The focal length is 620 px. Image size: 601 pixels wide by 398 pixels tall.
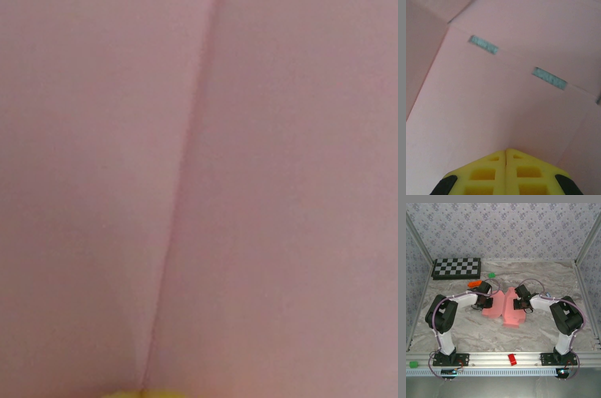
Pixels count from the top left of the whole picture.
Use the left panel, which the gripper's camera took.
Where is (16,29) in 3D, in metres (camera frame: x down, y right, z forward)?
(-0.023, -0.024, 0.080)

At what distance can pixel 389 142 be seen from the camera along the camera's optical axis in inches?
3.98

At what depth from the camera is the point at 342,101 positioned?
9.7cm

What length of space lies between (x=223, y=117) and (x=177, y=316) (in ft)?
0.101

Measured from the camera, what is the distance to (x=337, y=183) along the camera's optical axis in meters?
0.100

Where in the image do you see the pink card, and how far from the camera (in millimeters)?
[90,133], 86 millimeters

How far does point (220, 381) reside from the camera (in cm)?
9.9

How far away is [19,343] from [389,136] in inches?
2.55

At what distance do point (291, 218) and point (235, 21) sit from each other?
0.102 ft

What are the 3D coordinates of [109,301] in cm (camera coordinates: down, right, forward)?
(1.5, -1.3, 9.1)

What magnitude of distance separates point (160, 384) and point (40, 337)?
0.067 ft

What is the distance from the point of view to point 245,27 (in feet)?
0.297

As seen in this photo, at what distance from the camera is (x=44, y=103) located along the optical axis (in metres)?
0.083

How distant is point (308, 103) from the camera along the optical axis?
0.314ft

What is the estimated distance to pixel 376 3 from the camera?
97 mm

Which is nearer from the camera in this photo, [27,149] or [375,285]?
[27,149]

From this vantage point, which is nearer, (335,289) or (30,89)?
(30,89)
